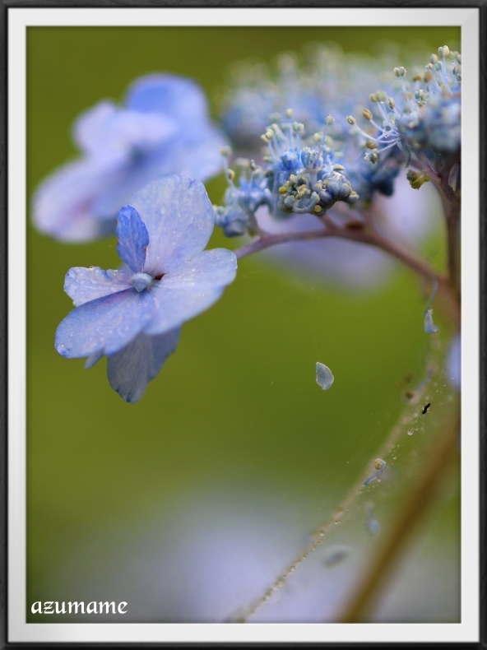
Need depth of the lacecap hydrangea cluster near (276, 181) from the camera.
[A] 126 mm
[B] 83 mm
[A] 126 mm
